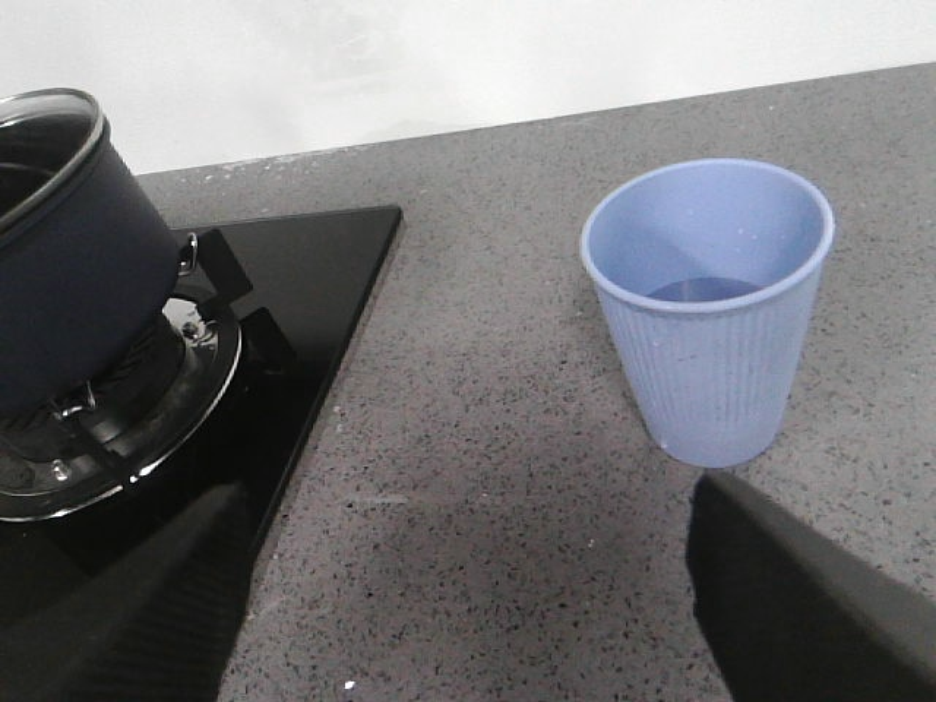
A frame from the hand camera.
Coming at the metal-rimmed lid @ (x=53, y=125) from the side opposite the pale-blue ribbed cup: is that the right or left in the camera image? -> left
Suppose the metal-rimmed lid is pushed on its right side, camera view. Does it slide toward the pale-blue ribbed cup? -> no
